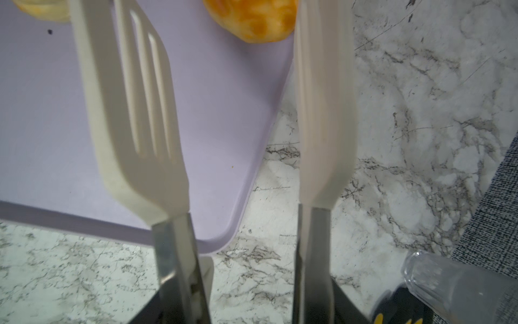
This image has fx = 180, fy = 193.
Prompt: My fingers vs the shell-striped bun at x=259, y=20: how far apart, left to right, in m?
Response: right by 0.005 m

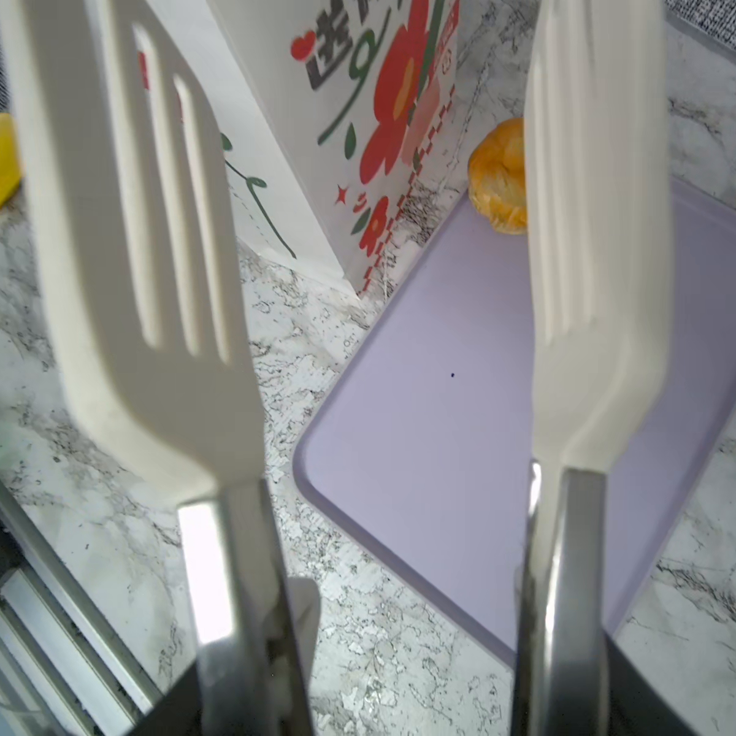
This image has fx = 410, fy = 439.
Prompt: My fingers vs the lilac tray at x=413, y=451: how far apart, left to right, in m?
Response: left by 0.005 m

